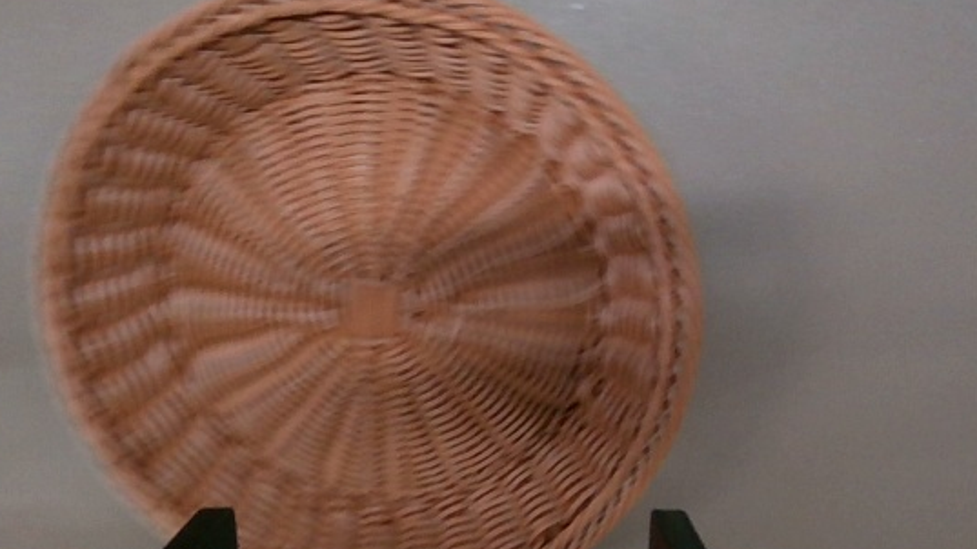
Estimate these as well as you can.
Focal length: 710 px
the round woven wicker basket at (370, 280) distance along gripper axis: 19 centimeters
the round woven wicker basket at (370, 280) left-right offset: left: 5 centimeters
